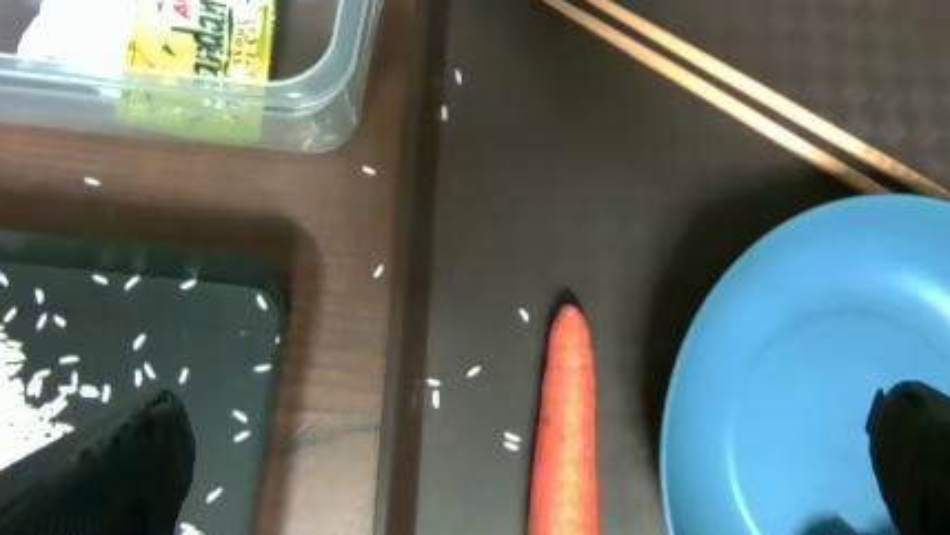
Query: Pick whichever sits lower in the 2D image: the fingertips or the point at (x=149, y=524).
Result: The point at (x=149, y=524) is lower in the 2D image.
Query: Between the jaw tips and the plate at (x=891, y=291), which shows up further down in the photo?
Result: The jaw tips are further down in the photo.
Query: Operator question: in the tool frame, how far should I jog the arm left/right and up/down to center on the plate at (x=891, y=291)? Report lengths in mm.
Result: The gripper should go 156 mm right and 113 mm down.
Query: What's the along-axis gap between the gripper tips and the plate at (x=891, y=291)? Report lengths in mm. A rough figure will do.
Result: 188 mm along the approach axis.
